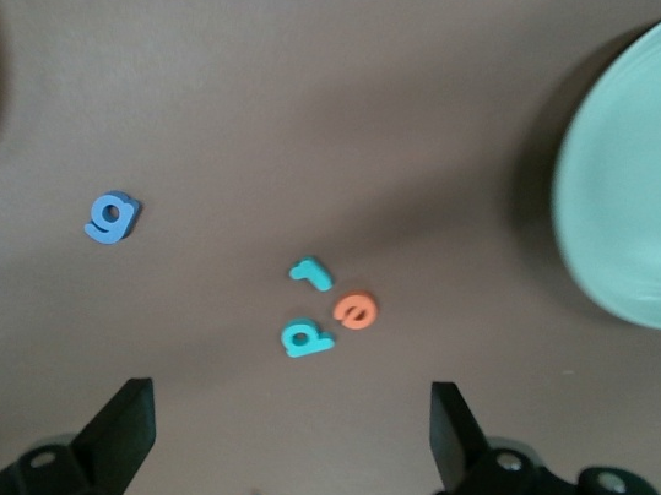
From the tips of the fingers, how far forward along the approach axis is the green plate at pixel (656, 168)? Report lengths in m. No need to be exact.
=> 0.13 meters.
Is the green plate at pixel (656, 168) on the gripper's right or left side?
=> Right.
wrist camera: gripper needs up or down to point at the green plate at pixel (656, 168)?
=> Up.
